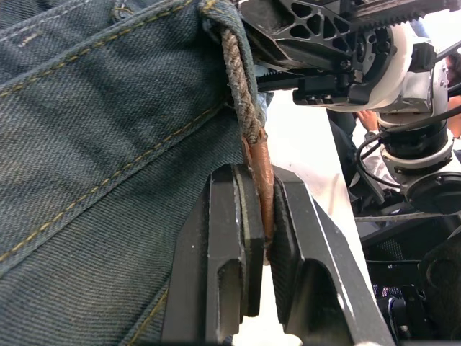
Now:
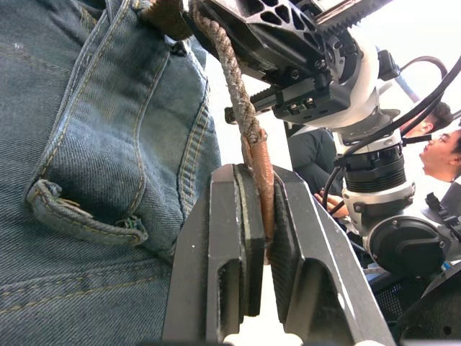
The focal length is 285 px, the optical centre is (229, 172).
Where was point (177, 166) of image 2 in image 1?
hidden
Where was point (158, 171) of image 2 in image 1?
hidden
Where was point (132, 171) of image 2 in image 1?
hidden
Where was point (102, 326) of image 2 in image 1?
hidden
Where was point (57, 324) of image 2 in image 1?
hidden
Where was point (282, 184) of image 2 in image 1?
on the gripper
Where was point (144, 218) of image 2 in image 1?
hidden
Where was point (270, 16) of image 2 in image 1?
moved
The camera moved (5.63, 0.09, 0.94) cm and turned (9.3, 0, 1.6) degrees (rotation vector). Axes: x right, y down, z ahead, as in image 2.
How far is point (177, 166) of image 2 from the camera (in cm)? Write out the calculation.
In image 1: hidden, so can't triangulate
Depth: about 20.6 cm
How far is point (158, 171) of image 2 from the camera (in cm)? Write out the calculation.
In image 1: hidden, so can't triangulate
Depth: about 18.3 cm
